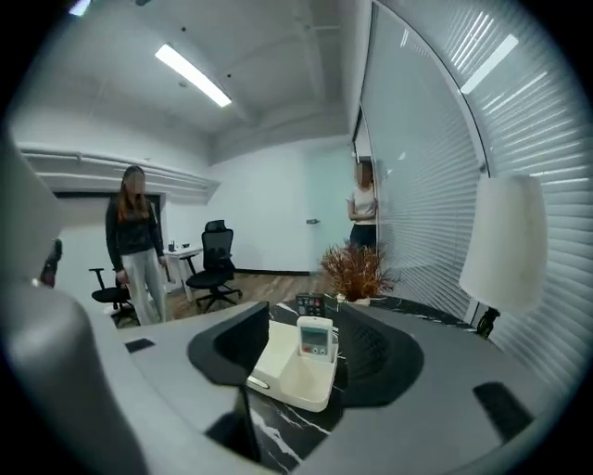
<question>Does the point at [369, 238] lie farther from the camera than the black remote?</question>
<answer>yes</answer>
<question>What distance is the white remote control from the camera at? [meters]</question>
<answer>0.20</answer>
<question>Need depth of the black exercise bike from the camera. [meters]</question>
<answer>black exercise bike not found</answer>
